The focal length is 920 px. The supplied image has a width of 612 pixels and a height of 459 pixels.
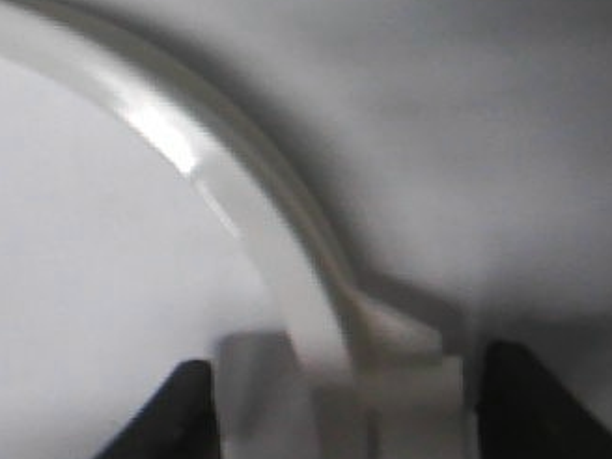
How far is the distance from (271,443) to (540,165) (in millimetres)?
54

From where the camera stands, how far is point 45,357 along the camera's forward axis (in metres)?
0.135

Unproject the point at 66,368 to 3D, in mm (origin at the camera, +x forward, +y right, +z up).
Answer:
(135, -34, -20)

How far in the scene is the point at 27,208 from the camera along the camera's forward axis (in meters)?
0.131

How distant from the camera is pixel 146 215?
0.421 feet

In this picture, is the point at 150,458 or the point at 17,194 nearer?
the point at 150,458

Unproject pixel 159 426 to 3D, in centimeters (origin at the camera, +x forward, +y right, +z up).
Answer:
(9.6, -1.5, -2.0)

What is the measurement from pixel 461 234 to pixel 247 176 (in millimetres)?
31

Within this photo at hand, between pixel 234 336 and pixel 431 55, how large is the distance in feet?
0.157

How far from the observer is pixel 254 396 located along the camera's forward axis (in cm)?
13.1

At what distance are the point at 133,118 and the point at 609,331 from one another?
0.066 metres

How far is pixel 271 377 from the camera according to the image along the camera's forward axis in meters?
0.130

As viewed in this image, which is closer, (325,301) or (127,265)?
(325,301)

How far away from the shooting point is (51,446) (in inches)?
5.42

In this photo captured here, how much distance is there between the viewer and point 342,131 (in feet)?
0.397

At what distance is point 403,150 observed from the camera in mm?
119

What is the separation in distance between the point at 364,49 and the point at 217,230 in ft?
0.106

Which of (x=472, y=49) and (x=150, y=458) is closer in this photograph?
(x=150, y=458)

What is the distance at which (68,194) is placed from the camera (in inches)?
5.10

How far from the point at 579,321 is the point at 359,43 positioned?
0.046 meters

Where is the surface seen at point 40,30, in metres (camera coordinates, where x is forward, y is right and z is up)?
(0.104, -0.030, 0.022)
